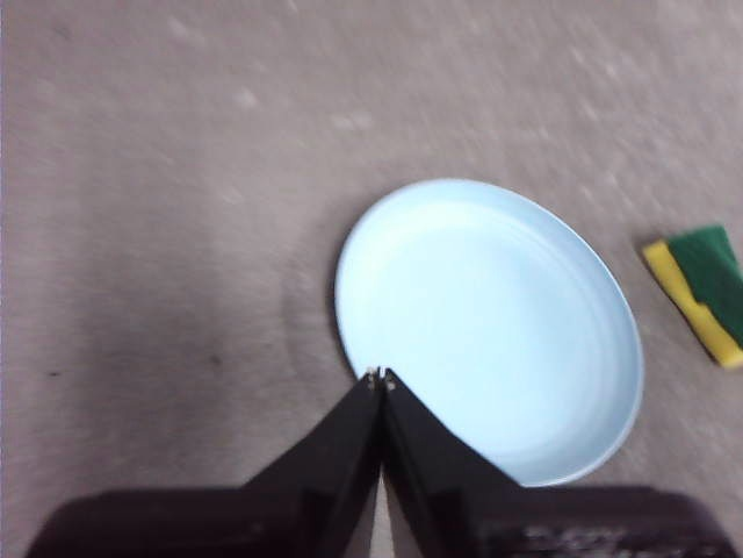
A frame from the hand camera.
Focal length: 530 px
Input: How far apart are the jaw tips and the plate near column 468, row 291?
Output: roughly 22.7 cm
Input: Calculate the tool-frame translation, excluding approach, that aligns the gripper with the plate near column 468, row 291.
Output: 5.9 cm to the right, 5.8 cm down
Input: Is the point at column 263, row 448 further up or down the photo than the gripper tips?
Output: down
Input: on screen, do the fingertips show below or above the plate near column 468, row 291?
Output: below
